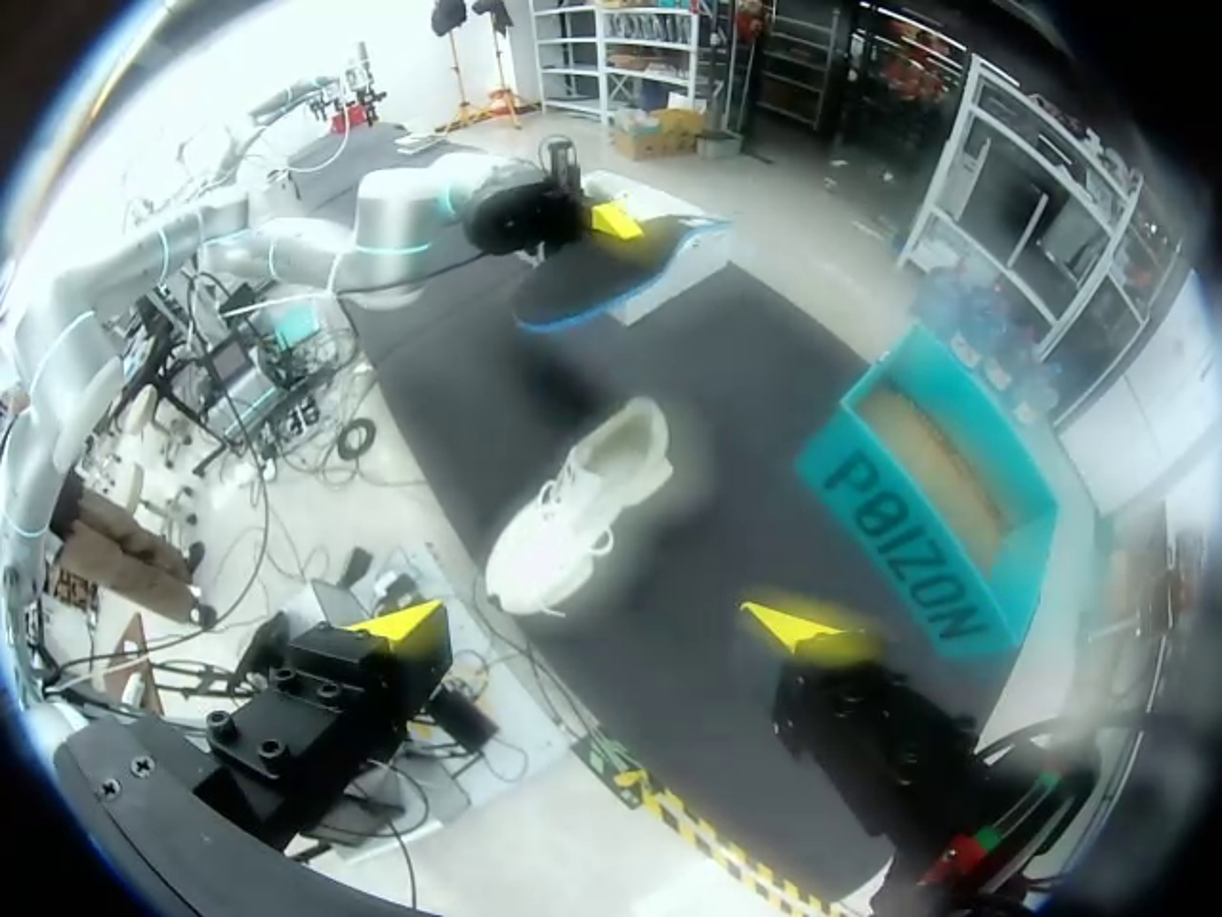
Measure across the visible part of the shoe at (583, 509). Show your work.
True size ≈ 27.8 cm
Opposite edges: (501, 607), (663, 416)
Size in the image = √((663 - 501)² + (607 - 416)²) = 250 px
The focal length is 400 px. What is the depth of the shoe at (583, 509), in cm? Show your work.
Depth = focal length · true size / size in the image = 400 · 27.8 / 250 = 44.5 cm
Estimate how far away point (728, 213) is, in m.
2.236
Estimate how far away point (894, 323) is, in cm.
177.6
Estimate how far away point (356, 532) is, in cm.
129.2
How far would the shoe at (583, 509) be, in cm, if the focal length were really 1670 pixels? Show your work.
Depth = focal length · true size / size in the image = 1670 · 27.8 / 250 = 185.7 cm
